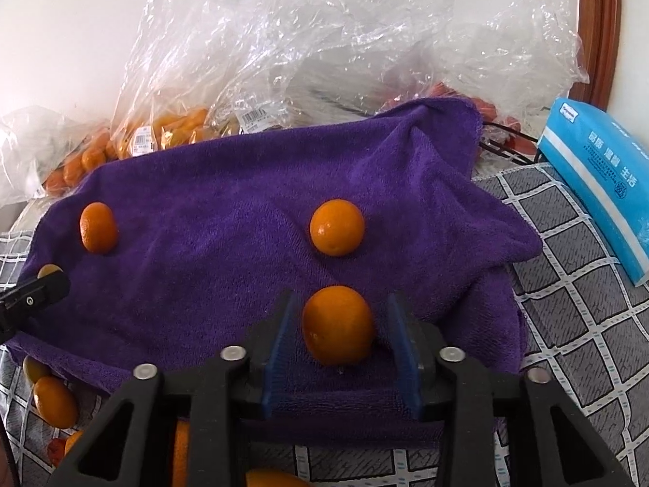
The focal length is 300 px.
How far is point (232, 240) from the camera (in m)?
0.19
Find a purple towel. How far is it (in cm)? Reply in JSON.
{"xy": [214, 218], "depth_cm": 20.7}
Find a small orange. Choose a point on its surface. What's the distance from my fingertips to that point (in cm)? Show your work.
Where the fingertips would meet: at (345, 304), depth ≈ 12.9 cm
Small orange: at (338, 221), depth ≈ 16.0 cm
Forward = object depth - fingertip depth = 16.0 - 12.9 = 3.1 cm
Right of the fingertips ≈ -0.4 cm
Down from the fingertips ≈ -3.7 cm
Total distance = sqrt(forward^2 + right^2 + down^2) = sqrt(3.1^2 + (-0.4)^2 + (-3.7)^2) = 4.8 cm
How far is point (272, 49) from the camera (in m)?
0.23
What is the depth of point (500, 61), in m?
0.27
